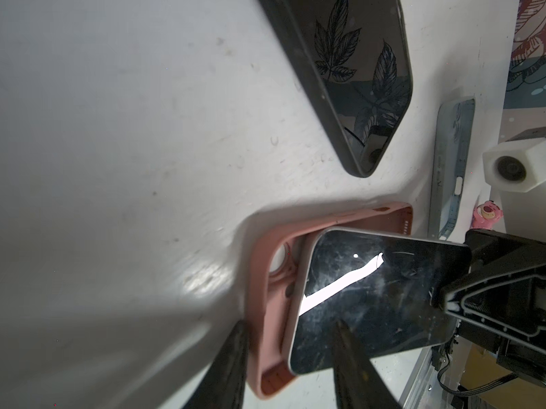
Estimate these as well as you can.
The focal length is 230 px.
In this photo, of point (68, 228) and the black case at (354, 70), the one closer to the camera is point (68, 228).
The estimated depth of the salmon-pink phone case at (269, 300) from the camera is 10.1 cm.
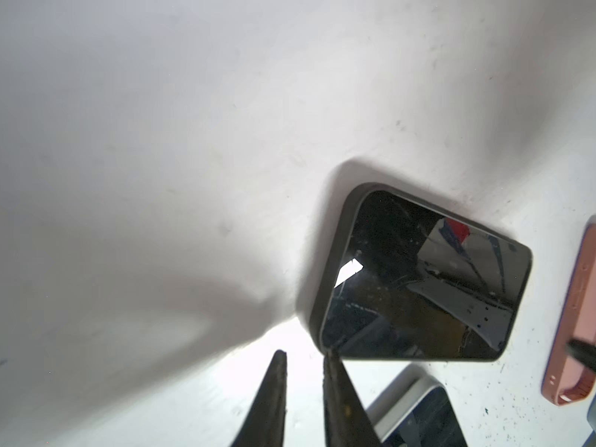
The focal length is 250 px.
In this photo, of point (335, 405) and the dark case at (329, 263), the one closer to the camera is point (335, 405).
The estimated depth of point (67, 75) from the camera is 6.8 cm.
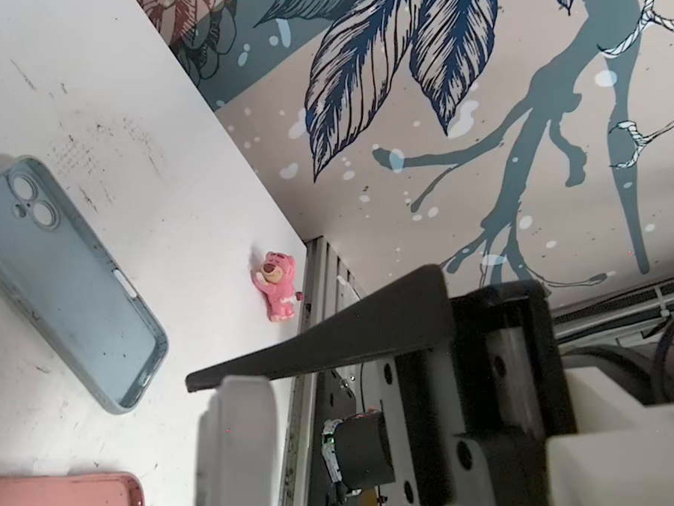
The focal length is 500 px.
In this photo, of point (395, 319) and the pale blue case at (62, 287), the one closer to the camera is point (395, 319).
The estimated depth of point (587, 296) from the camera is 78.8 cm.
